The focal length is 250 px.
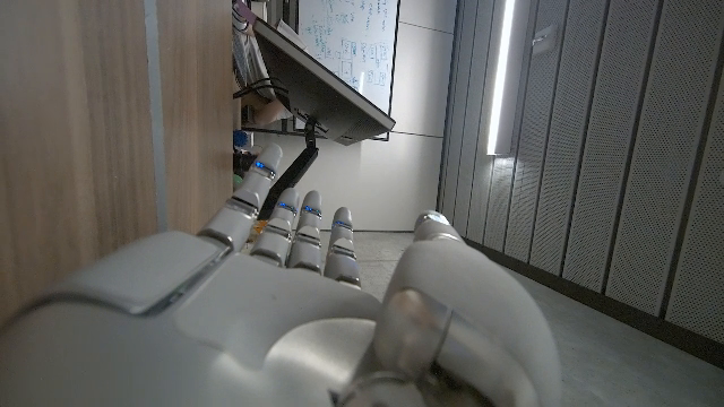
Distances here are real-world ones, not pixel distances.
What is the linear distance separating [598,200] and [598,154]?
208 mm

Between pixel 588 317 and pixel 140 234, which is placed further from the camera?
pixel 588 317

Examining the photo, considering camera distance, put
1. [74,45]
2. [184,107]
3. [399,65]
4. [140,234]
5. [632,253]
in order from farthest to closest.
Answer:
[399,65], [632,253], [184,107], [140,234], [74,45]

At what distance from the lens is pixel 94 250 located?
0.477 ft

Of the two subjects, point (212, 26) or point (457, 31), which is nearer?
point (212, 26)

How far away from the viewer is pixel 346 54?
192.3cm

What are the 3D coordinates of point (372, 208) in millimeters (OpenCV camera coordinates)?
(148, -9, 2370)

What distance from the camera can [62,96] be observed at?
0.124 meters

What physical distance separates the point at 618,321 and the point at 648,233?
0.384 meters

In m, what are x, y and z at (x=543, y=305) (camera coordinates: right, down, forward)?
(0.909, 0.434, 1.222)

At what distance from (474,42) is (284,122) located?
164.7cm

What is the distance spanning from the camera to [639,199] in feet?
3.523

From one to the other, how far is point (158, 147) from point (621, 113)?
1.686 meters

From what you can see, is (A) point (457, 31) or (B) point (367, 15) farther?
(A) point (457, 31)

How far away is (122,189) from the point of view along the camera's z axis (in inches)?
6.64

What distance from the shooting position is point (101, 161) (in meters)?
0.149

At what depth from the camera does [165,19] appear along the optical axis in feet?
0.712

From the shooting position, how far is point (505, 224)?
1.745m

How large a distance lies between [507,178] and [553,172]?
0.317 meters

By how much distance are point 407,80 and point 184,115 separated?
7.505ft

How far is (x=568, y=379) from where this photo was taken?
0.765 metres

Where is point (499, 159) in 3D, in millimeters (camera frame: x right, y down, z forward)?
(1018, -329, 1794)

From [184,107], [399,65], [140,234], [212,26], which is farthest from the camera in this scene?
[399,65]
